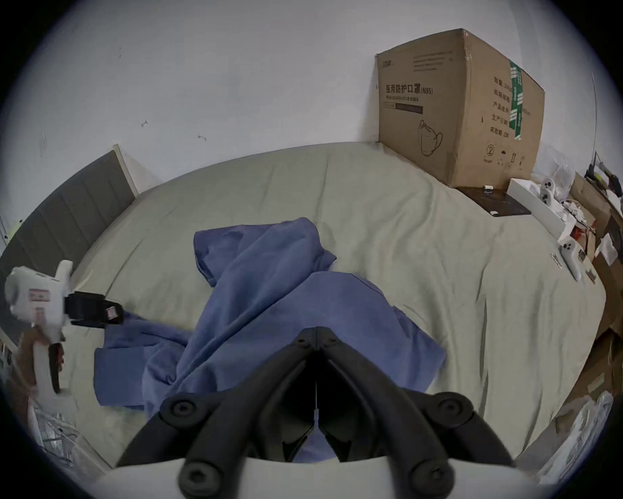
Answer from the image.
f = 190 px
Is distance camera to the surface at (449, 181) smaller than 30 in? yes
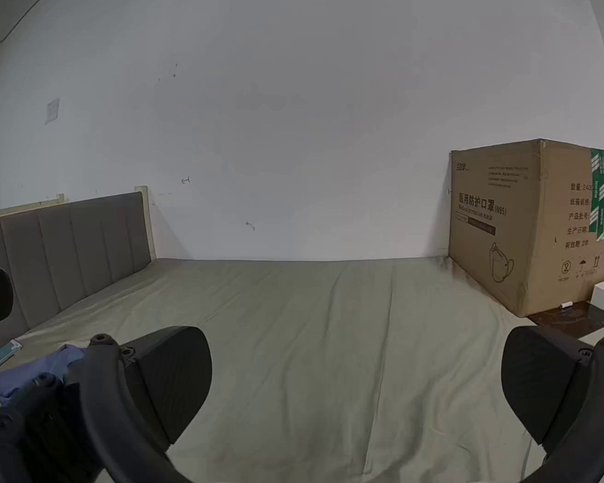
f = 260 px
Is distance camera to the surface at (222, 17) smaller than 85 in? yes
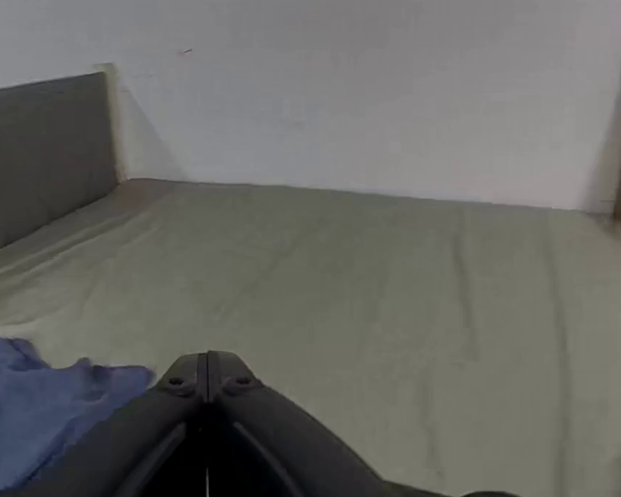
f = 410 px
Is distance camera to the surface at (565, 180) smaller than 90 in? yes
